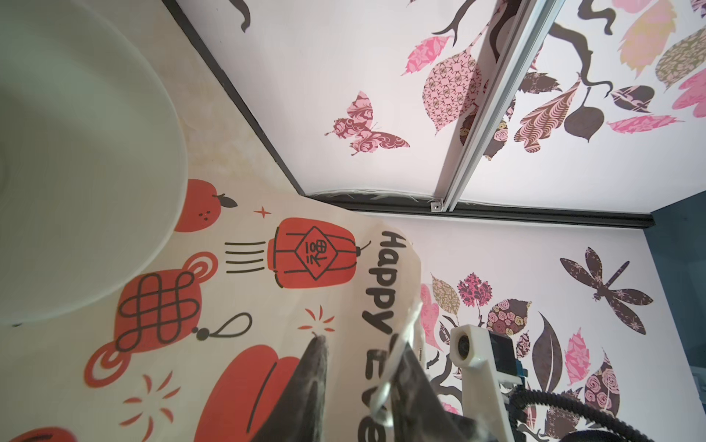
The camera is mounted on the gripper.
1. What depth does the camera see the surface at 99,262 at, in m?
0.09 m
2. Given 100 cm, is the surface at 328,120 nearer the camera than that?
yes
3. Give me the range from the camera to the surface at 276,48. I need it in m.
0.37 m
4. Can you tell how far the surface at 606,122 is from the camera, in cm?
42 cm
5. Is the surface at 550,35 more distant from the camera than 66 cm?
no
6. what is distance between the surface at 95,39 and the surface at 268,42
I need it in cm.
34 cm
